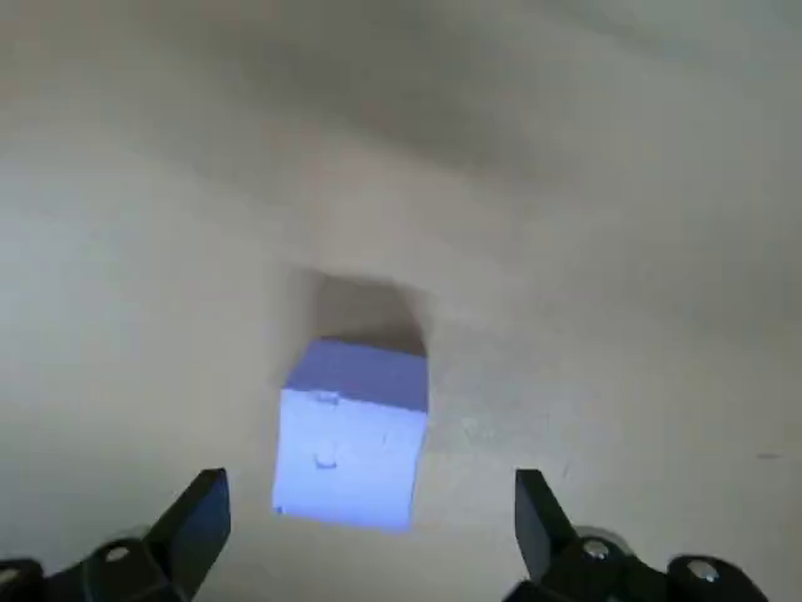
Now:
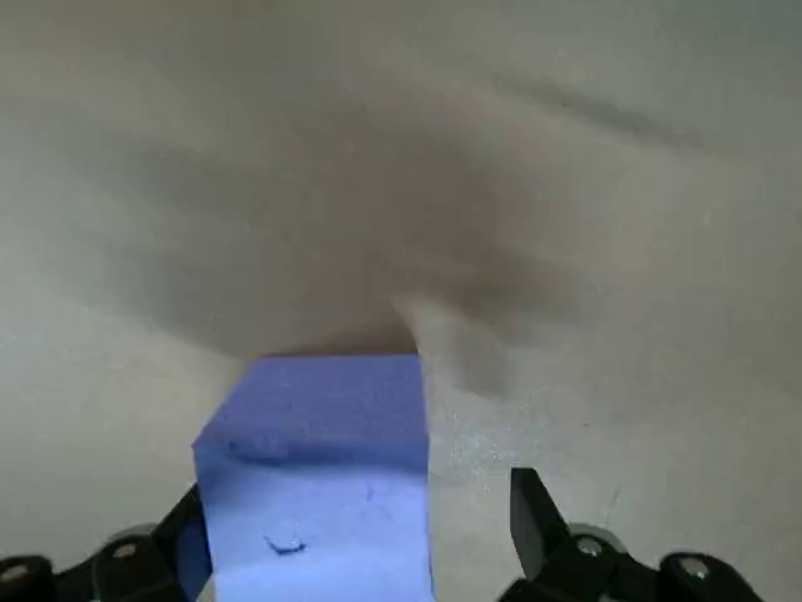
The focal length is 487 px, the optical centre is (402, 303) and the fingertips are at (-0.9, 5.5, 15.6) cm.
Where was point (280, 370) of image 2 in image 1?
[334, 349]
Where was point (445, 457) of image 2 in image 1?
[438, 429]
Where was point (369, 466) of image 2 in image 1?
[385, 422]
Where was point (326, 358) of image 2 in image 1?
[365, 347]
